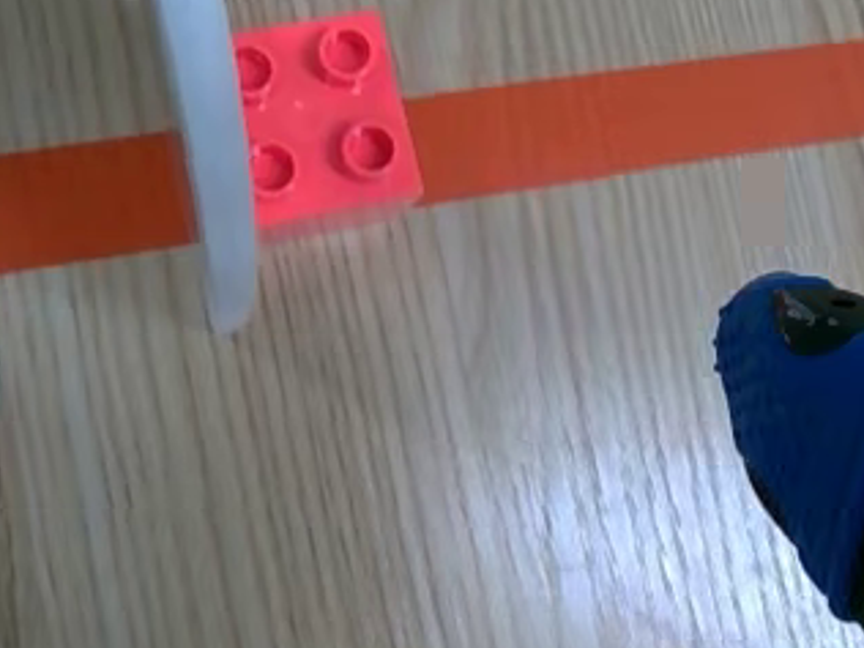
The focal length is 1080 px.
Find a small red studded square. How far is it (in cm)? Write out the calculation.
Location: (329, 127)
Edges: (309, 23), (343, 223)
Span in pixels = √((343 - 309)² + (223 - 23)²) = 203 px
True span ≈ 3.3 cm
Distance from the camera = focal length × true span / span in pixels = 1080 × 3.3 / 203 = 17.6 cm
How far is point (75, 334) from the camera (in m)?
0.18
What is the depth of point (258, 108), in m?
0.17
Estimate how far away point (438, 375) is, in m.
0.19
